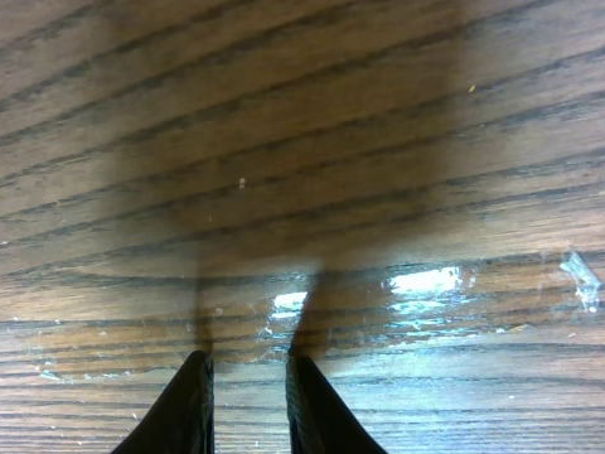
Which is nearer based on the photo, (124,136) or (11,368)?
(124,136)

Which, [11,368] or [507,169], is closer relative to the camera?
[507,169]

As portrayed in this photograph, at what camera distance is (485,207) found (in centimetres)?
7.5

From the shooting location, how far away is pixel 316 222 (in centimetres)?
7.9

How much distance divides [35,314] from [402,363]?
0.089 metres

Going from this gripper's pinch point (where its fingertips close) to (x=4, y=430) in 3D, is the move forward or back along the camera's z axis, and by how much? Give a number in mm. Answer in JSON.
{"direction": "forward", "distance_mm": 27}

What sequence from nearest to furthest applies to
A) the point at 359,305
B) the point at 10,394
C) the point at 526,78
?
the point at 526,78 → the point at 359,305 → the point at 10,394

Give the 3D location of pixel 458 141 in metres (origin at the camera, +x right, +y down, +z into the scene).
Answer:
(0.025, -0.014, 0.070)

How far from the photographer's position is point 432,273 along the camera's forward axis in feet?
0.270

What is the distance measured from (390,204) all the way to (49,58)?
0.066 metres

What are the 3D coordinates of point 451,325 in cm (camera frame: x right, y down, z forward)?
(3.1, 2.0, 8.8)

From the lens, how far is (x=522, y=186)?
73mm

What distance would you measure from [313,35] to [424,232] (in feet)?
0.131

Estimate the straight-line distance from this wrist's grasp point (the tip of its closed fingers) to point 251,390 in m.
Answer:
0.010

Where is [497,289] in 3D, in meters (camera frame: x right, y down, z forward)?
(0.037, 0.012, 0.083)

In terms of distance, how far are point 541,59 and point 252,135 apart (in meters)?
0.046

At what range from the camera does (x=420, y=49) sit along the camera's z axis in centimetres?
6.4

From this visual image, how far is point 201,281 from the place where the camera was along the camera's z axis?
0.087 meters

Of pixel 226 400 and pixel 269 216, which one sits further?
pixel 226 400

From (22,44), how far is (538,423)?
13.3cm

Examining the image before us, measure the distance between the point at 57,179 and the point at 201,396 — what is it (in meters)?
0.051

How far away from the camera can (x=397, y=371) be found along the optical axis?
0.095m

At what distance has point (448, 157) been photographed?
71 mm

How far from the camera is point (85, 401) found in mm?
110

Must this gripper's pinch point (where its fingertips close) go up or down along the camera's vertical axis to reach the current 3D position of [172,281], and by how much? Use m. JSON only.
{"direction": "up", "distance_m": 0.022}

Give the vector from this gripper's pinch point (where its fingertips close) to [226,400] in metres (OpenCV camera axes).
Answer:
(-0.010, 0.011, 0.010)

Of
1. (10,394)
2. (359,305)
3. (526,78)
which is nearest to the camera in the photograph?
(526,78)
